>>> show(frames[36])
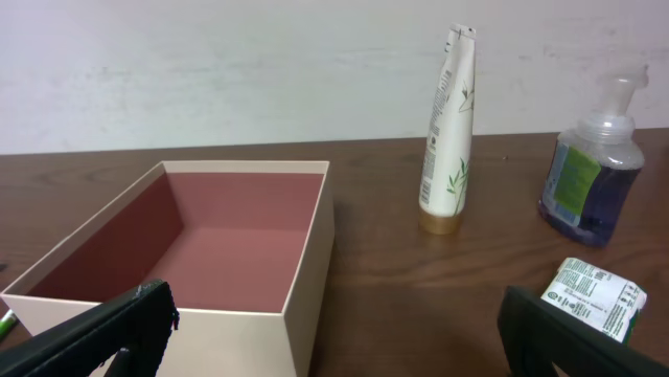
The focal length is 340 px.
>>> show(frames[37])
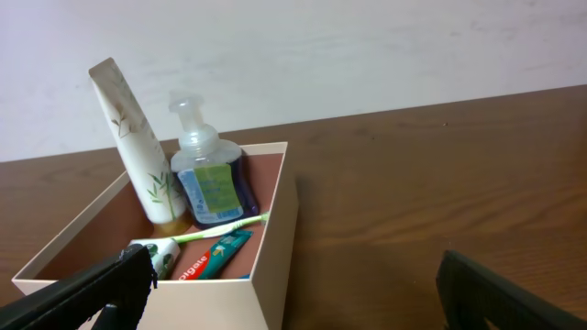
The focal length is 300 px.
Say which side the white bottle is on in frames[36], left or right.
right

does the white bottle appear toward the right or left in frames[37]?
left

